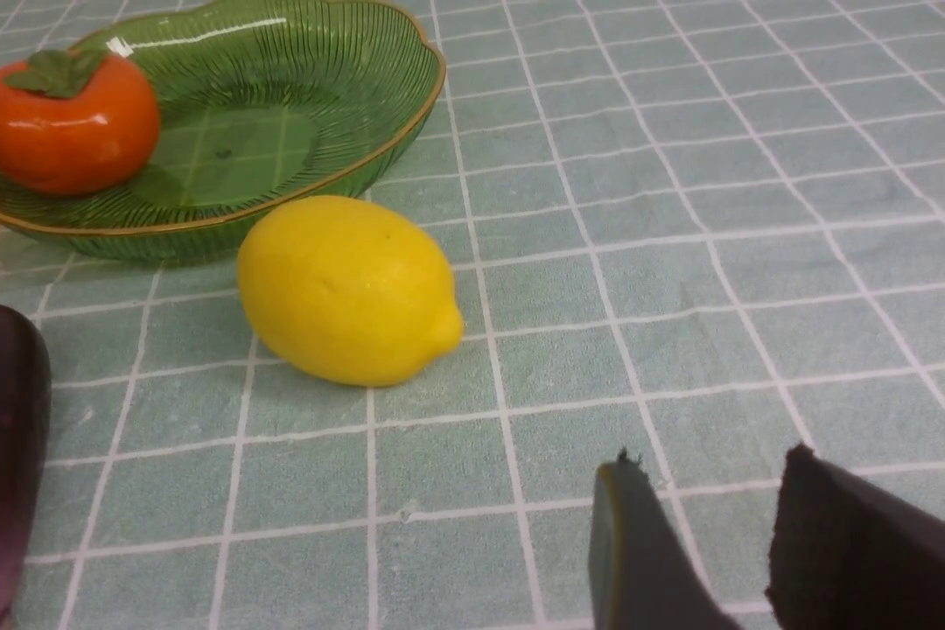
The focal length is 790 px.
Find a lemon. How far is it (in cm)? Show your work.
Position in the image: (344, 269)
Opposite edges: (245, 313), (451, 269)
Apparent size = sqrt((451 - 245)**2 + (313 - 269)**2) = 211 px
Physical size ~ 7.6 cm
Depth = focal length * physical size / apparent size = 790 * 7.6 / 211 = 28.5 cm
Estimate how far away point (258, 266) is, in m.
0.28
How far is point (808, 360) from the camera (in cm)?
28.5
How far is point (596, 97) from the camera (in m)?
0.44
